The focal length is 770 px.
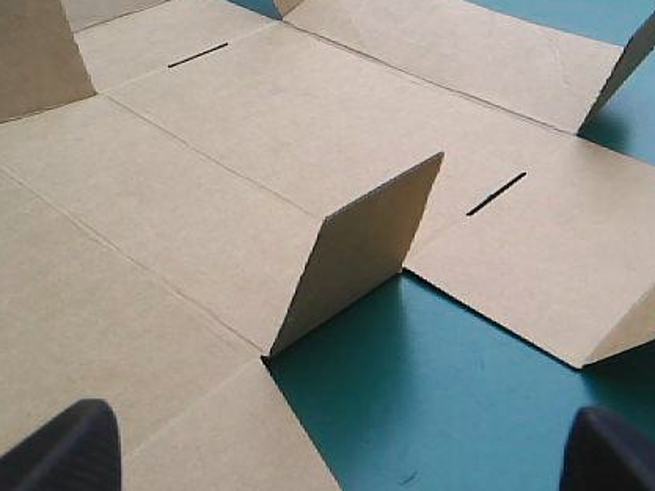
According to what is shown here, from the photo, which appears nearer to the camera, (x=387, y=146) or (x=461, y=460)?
(x=461, y=460)

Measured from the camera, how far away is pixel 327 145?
19.73 inches

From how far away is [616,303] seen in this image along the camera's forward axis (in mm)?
389

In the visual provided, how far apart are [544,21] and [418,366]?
1.391ft

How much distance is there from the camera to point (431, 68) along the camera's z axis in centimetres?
58.8

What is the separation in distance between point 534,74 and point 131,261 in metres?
0.340

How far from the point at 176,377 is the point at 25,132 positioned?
24.0 centimetres

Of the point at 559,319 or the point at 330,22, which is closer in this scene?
the point at 559,319

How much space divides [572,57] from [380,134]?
7.63 inches

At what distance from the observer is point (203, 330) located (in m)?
0.368

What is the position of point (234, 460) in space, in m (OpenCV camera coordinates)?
(-0.037, 0.086, 0.311)

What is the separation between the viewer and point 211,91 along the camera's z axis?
0.553m

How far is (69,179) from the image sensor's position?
1.518 feet

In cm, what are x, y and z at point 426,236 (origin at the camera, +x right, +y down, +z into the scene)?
(5.5, -0.5, 42.7)

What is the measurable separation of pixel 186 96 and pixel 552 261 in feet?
0.917

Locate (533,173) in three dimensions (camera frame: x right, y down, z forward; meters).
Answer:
(0.127, -0.045, 0.479)

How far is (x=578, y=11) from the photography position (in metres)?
0.681

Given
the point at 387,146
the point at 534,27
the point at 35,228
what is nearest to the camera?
the point at 35,228

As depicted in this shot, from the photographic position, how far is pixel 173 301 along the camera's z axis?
15.05 inches

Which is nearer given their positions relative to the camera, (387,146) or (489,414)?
(489,414)

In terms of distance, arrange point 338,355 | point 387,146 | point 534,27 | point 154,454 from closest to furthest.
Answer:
point 154,454 < point 338,355 < point 387,146 < point 534,27

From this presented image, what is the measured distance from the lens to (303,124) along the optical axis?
1.705 feet

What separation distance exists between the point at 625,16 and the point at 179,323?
1.656 feet
